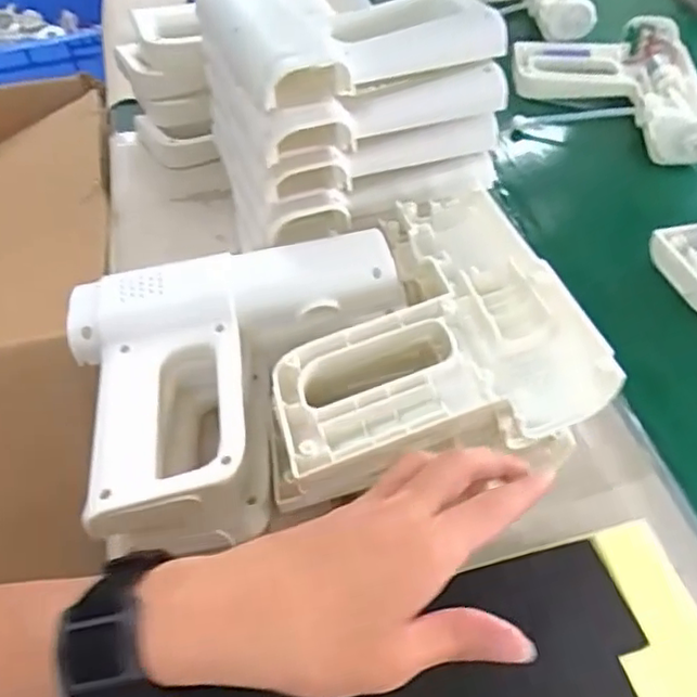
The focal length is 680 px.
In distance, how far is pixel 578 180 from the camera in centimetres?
75.3

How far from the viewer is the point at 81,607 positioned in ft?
0.854

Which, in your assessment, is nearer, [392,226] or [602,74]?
[392,226]

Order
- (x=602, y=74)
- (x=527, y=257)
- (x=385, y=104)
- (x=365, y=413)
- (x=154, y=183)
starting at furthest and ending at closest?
1. (x=602, y=74)
2. (x=154, y=183)
3. (x=385, y=104)
4. (x=527, y=257)
5. (x=365, y=413)

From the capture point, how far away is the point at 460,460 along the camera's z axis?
31.9cm

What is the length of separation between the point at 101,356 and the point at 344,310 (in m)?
0.154

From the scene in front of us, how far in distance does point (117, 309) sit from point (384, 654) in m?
0.260

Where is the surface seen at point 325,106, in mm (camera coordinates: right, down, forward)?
(-15, -156, 441)

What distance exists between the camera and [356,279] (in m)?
0.434

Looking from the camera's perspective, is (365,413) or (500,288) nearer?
(365,413)

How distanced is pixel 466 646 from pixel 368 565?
62 mm

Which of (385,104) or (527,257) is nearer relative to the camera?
(527,257)

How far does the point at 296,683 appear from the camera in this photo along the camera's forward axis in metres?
0.258

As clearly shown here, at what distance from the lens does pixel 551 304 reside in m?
0.404

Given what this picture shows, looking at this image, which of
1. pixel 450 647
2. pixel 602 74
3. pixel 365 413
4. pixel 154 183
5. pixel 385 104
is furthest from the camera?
pixel 602 74

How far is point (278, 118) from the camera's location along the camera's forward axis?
442mm

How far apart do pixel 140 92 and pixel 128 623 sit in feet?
1.792

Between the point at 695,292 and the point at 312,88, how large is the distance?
1.068 feet

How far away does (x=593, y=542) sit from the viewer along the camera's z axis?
0.387 metres

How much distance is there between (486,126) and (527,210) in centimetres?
32.2

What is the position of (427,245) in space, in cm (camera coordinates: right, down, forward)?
(5.5, -7.2, 47.6)

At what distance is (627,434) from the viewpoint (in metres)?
0.443

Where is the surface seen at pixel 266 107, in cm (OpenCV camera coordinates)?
(-5.3, -15.6, 44.2)
